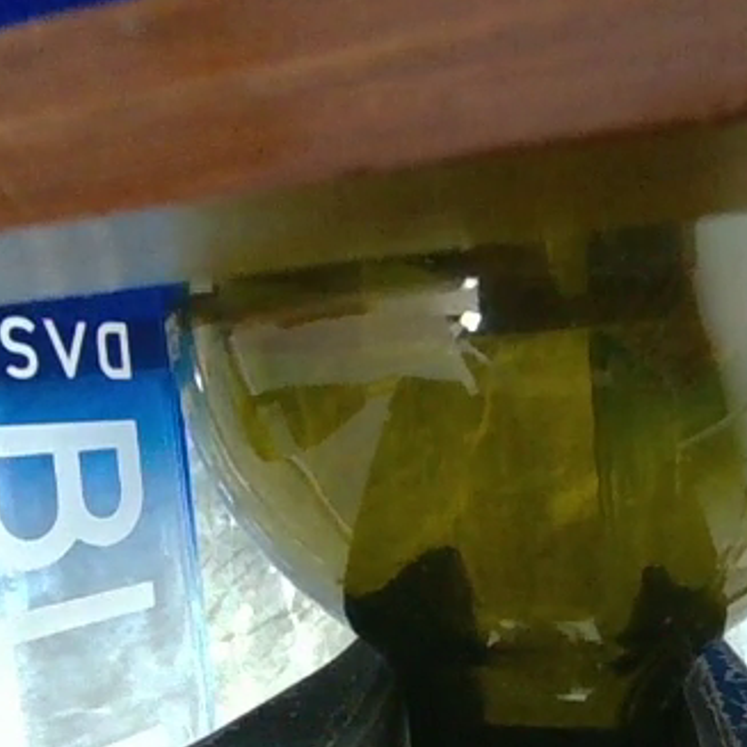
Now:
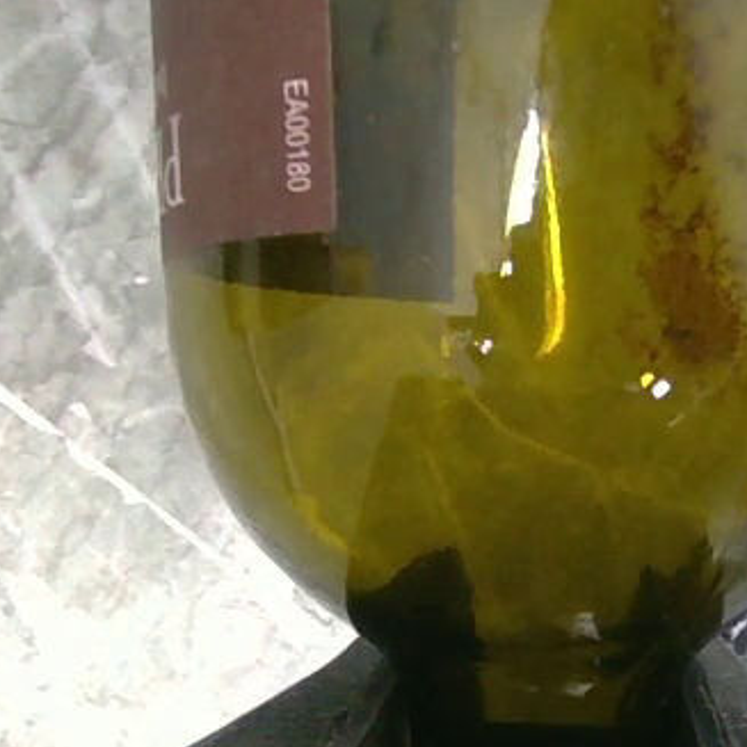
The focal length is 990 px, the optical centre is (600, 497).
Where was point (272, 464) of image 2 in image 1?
moved
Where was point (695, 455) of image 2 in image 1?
moved
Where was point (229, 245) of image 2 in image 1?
moved
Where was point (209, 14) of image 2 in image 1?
moved
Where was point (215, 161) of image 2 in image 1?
moved
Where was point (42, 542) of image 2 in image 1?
out of view
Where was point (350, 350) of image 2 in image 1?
moved
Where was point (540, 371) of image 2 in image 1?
moved
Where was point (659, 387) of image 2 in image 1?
moved
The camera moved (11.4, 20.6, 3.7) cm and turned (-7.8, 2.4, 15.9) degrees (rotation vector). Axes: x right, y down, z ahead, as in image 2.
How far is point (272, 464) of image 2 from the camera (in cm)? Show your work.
Match in image 1: it moved, so can't triangulate
Estimated depth ≈ 8.3 cm
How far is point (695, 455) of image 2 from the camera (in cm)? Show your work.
Match in image 1: it moved, so can't triangulate
Estimated depth ≈ 8.2 cm
